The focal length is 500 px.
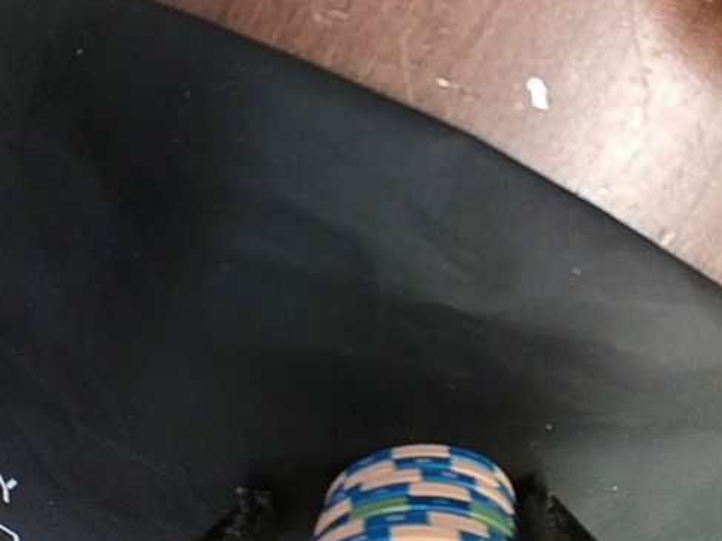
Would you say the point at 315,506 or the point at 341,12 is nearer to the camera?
the point at 341,12

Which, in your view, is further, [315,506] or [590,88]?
[315,506]

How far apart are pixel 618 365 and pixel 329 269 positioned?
0.185 feet

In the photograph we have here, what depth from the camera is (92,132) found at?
0.075 m

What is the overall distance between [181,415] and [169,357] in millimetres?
11

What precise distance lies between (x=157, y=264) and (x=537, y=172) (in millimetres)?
65

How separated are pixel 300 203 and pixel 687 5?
2.95 inches

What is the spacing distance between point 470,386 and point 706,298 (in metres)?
0.049

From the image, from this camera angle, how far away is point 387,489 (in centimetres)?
7.7

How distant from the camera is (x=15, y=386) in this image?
86mm

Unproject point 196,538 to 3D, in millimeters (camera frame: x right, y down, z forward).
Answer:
(-37, 58, 95)

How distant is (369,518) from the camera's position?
0.072 m

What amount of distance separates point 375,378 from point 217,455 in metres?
0.034

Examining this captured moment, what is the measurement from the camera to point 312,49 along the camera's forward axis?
2.78 inches

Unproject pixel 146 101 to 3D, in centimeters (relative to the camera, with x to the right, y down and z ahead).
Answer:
(-3.5, -2.7, 7.3)

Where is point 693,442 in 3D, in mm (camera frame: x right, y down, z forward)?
(72, 38, 88)

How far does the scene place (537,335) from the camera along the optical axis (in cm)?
8.2

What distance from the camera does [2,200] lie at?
0.250 feet

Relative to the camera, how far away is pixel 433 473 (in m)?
0.080

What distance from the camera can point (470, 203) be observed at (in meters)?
0.076
